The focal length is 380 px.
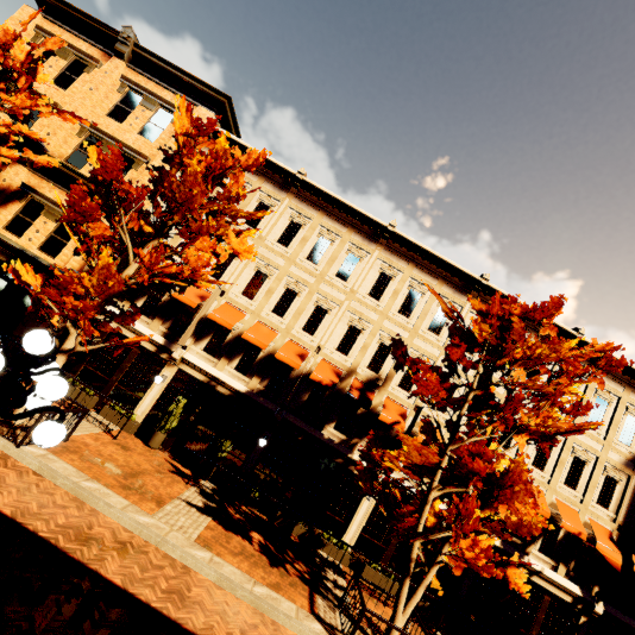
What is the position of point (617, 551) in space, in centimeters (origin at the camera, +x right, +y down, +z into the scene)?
(1220, 947, 1469)

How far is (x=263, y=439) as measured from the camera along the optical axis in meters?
15.5

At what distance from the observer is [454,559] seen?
9420 mm

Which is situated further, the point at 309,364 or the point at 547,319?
the point at 309,364

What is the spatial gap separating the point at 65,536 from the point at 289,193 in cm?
1539

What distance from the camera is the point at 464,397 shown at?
13.1 m

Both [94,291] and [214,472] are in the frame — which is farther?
[214,472]

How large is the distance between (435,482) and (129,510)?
797cm

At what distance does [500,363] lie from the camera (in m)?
10.9

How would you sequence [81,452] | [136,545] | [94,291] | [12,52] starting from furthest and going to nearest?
1. [12,52]
2. [81,452]
3. [94,291]
4. [136,545]

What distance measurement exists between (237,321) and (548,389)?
39.0 ft

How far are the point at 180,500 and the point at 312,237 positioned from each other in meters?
12.1

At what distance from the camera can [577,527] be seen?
48.5 feet

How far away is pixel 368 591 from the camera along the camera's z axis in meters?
13.4

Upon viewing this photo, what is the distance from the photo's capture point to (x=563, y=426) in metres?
10.8

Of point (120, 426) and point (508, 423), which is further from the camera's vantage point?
point (120, 426)

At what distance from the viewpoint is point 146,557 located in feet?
28.2

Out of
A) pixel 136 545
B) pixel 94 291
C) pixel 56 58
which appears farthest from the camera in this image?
pixel 56 58

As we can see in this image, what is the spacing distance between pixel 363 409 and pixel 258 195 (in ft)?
37.1

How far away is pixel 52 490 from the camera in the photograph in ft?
29.9

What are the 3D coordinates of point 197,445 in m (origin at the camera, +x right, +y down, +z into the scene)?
(-5.32, 5.73, 17.44)

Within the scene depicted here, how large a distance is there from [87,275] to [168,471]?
24.4 feet

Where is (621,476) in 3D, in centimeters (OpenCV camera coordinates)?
(1354, 705, 1612)
